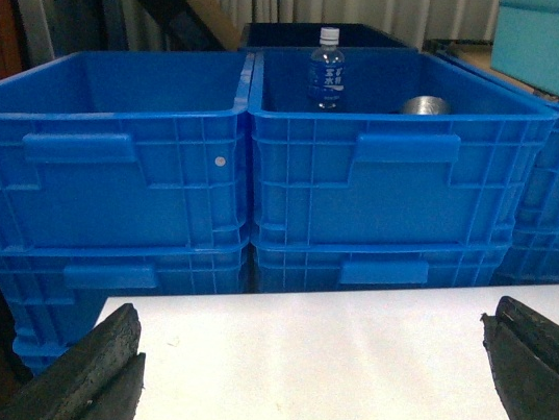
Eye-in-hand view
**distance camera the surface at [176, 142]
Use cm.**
~40.8 cm.

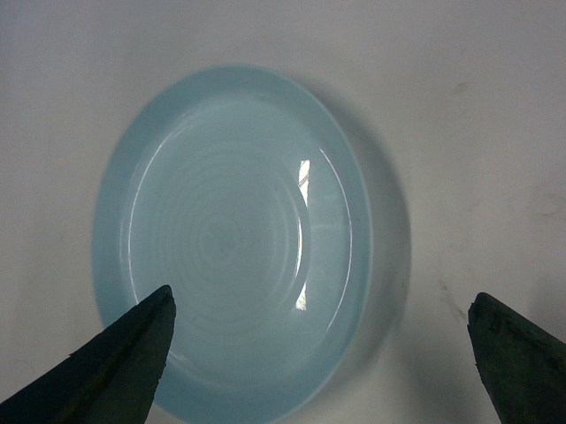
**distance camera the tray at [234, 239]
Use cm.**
~18.9 cm.

